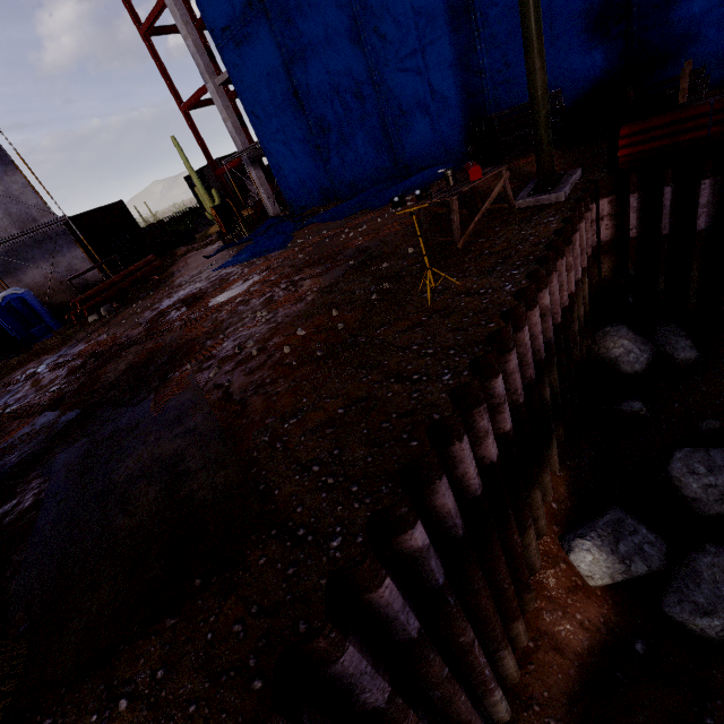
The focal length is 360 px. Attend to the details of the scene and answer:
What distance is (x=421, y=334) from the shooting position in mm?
4855

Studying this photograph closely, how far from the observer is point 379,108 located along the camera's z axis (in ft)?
47.9

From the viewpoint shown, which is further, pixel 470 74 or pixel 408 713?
pixel 470 74

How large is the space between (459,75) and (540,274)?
11296 mm

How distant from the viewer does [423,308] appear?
5512 millimetres

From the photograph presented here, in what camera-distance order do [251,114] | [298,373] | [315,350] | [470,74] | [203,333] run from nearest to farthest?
1. [298,373]
2. [315,350]
3. [203,333]
4. [470,74]
5. [251,114]

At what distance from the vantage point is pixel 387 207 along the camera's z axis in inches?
500

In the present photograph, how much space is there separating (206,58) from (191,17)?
6569 mm

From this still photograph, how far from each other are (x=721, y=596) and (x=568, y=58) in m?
13.5

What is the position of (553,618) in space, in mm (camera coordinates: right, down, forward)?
(3188, 4261, 6020)

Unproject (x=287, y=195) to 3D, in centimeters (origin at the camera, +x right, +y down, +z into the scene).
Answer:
(-416, -937, 2033)

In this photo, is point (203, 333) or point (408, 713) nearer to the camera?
point (408, 713)

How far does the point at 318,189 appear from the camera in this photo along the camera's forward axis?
61.9 feet

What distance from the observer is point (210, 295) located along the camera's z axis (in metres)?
11.5

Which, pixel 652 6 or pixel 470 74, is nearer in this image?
pixel 652 6

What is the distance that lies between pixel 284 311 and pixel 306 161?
14.0m

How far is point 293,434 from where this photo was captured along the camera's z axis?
4031mm

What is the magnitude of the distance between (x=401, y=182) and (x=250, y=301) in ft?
27.3

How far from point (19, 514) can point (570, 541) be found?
8.10m

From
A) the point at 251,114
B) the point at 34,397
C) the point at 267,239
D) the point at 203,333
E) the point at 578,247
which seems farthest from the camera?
the point at 251,114

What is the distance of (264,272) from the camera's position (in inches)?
458

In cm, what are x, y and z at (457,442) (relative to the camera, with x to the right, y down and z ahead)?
(94, 79, 354)

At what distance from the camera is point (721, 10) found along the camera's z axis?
8.60 meters
